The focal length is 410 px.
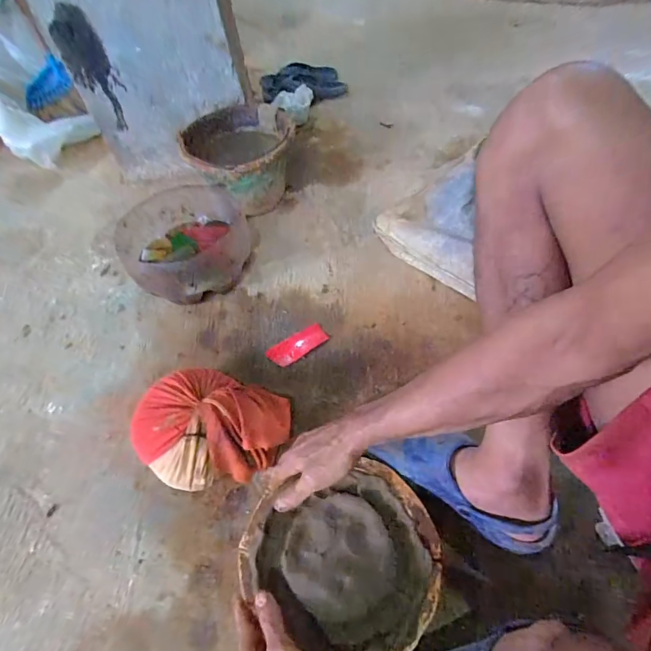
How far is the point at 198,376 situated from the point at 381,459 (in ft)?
0.981

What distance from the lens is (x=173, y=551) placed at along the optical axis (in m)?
0.539

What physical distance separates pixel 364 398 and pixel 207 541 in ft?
0.985

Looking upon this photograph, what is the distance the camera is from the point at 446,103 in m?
1.222

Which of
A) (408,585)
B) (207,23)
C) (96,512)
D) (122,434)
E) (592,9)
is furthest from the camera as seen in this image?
(592,9)

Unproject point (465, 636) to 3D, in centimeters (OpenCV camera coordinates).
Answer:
(15.6, 34.7, 45.3)

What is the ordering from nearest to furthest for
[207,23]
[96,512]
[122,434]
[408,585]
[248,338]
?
[408,585]
[96,512]
[122,434]
[248,338]
[207,23]

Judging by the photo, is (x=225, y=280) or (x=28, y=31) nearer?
(x=225, y=280)

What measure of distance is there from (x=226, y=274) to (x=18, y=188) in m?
0.871

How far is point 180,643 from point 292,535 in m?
0.177

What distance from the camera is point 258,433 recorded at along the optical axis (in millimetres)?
564

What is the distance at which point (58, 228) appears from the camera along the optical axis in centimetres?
98.6

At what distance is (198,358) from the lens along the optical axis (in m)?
0.734

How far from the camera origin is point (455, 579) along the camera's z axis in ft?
1.616

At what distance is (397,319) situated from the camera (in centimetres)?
74.0

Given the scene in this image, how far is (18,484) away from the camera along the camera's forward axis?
0.604 metres

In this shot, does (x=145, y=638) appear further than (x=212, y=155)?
No

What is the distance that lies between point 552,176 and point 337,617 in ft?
1.601

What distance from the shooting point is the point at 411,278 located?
79.6cm

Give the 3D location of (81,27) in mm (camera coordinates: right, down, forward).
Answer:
(-486, -594, 808)

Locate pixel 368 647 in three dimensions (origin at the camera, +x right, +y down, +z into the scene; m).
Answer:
(0.045, 0.339, 0.427)

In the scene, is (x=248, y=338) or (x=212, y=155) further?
(x=212, y=155)

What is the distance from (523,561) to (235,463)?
1.256ft
